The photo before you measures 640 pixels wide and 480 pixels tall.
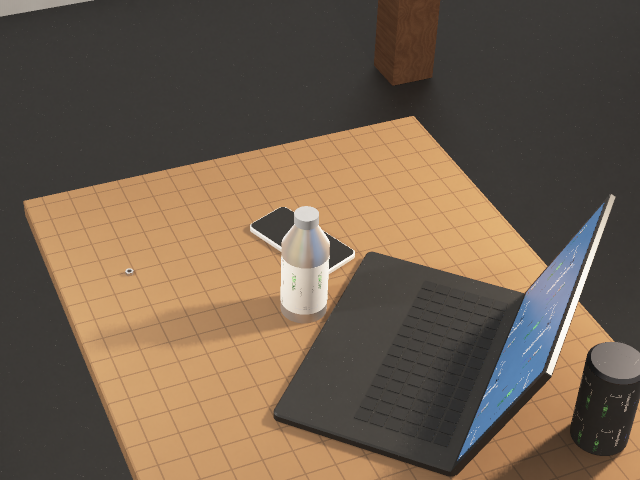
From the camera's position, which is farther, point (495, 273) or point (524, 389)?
point (495, 273)

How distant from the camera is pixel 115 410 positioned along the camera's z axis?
1420mm

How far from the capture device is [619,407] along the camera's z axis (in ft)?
4.381

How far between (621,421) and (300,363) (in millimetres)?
384

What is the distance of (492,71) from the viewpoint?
388.7 cm

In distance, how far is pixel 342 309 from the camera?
1.550 metres

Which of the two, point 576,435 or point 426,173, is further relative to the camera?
point 426,173

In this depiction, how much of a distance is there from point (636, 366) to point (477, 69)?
265.6 centimetres

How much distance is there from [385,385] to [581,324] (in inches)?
11.26

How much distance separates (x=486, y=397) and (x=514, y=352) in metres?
0.061

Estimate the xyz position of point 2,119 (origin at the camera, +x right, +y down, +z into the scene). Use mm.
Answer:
(-924, -351, 3584)

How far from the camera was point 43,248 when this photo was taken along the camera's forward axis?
164.5cm

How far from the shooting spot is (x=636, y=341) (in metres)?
2.933

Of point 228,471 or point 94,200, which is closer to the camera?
point 228,471

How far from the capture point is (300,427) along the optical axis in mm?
1403

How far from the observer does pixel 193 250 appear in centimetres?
165.1

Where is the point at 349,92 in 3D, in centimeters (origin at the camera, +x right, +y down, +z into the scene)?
(9.0, -45.1, 376.2)

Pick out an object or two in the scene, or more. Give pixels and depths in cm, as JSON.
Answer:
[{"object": "can", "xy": [607, 399], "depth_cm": 133.0}]
